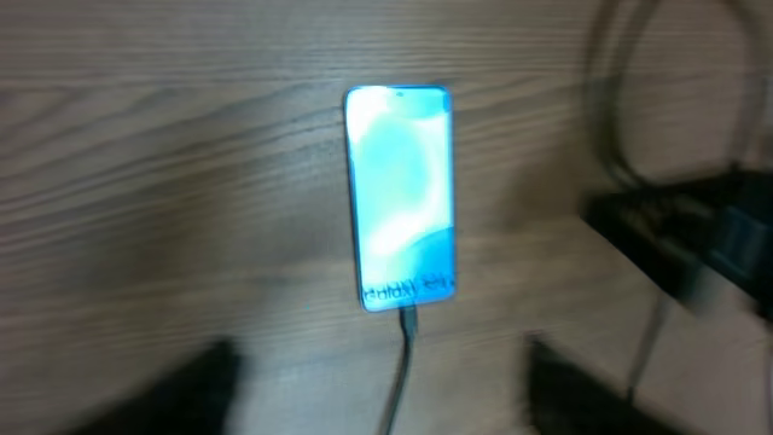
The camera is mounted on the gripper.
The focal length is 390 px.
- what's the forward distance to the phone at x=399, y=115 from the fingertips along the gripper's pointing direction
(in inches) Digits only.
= 8.0
